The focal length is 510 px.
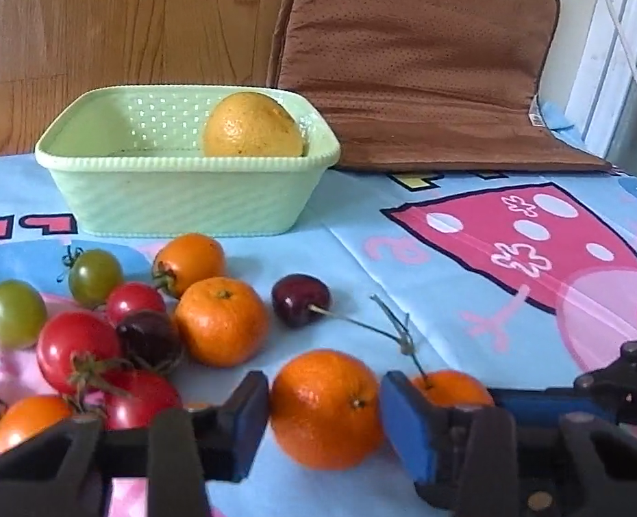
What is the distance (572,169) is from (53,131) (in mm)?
463

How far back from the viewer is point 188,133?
39.0cm

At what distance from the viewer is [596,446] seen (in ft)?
0.273

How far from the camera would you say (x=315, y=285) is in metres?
0.229

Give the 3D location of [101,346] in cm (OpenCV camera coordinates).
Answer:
(-6.9, 2.8, 15.1)

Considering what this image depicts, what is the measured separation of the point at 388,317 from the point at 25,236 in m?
0.209

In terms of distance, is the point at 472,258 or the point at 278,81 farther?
the point at 278,81

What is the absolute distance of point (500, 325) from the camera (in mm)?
250

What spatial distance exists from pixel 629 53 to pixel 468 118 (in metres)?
0.207

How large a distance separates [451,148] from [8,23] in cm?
41.4

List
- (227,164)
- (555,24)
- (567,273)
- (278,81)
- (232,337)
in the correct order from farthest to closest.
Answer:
1. (555,24)
2. (278,81)
3. (567,273)
4. (227,164)
5. (232,337)

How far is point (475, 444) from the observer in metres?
0.086

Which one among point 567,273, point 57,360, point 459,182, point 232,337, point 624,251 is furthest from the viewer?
point 459,182

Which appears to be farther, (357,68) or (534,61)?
(534,61)

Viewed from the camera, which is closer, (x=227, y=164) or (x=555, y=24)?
(x=227, y=164)

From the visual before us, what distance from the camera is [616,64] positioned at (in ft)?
1.967

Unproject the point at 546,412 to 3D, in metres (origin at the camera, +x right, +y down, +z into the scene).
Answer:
(0.077, 0.052, 0.155)

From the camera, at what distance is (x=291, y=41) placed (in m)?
0.456

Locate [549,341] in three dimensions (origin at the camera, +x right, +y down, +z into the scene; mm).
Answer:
(120, 43, 244)

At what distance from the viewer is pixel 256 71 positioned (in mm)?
474

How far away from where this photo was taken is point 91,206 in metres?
0.255

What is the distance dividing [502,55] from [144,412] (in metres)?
0.580

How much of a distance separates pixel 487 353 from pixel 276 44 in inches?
14.04
